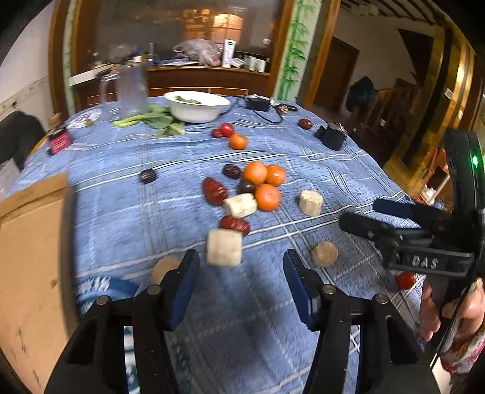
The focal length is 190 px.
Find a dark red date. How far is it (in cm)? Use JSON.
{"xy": [228, 222], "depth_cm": 19.0}
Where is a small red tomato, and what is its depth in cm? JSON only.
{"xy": [226, 129], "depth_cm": 33.8}
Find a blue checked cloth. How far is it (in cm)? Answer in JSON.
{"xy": [241, 337], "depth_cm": 12.5}
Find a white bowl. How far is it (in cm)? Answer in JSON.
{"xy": [191, 112], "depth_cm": 33.9}
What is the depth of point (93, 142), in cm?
28.3
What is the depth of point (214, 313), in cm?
13.7
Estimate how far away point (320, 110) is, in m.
3.690
